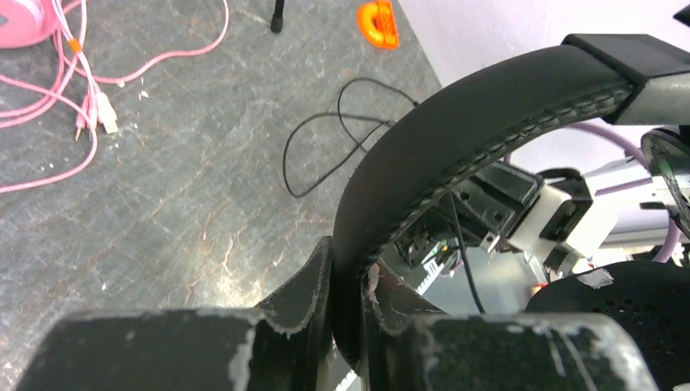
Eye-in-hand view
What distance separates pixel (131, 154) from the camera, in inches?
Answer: 15.5 in.
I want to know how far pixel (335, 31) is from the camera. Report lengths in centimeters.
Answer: 63.1 cm.
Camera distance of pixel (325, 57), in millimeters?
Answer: 601 mm.
